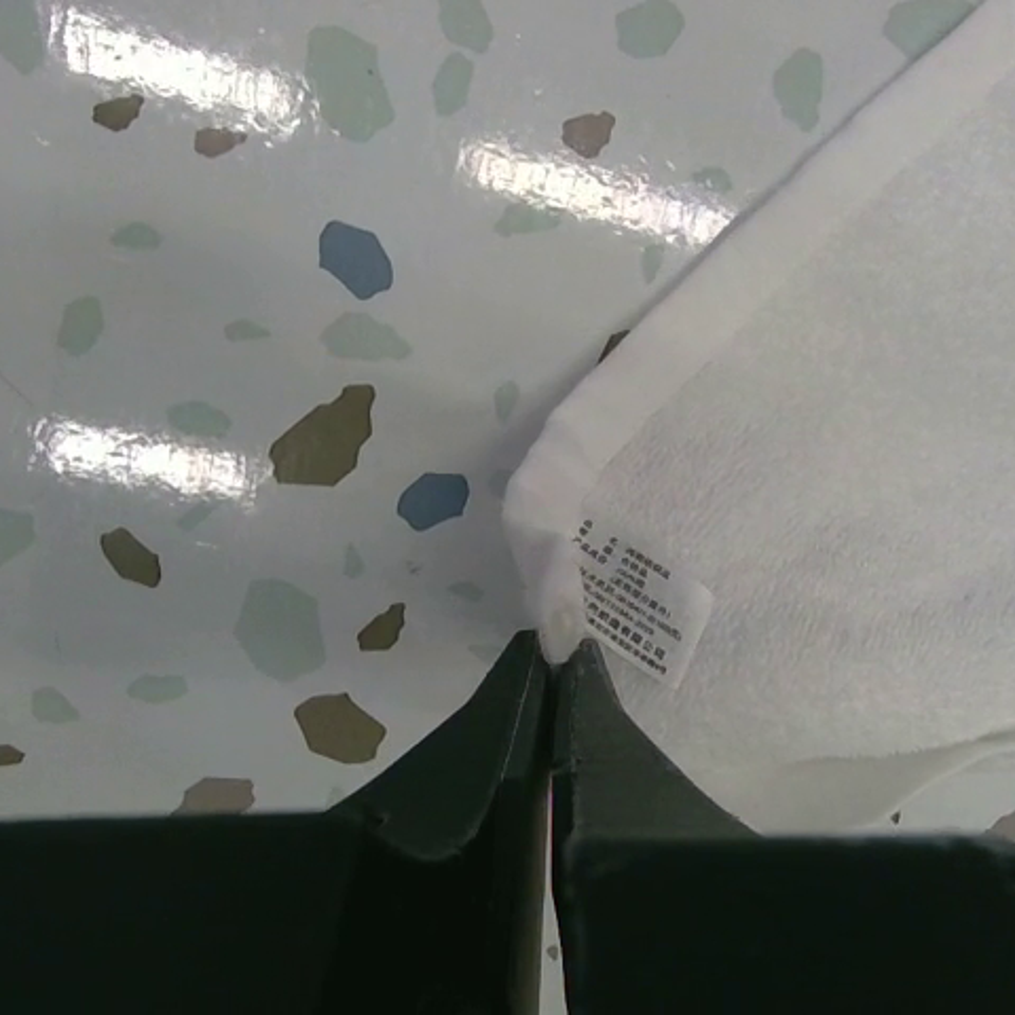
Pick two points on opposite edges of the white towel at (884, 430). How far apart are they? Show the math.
Physical size: about 18.6 cm
Edges: (884, 91), (884, 810)
Size in the image = 810 - 91 = 719 px
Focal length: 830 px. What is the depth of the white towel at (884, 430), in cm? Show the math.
Distance from the camera = focal length * physical size / size in the image = 830 * 18.6 / 719 = 21.5 cm
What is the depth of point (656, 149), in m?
0.169
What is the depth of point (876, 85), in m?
0.177
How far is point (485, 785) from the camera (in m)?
0.081
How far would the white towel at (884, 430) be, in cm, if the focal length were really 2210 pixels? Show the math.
Distance from the camera = focal length * physical size / size in the image = 2210 * 18.6 / 719 = 57.2 cm
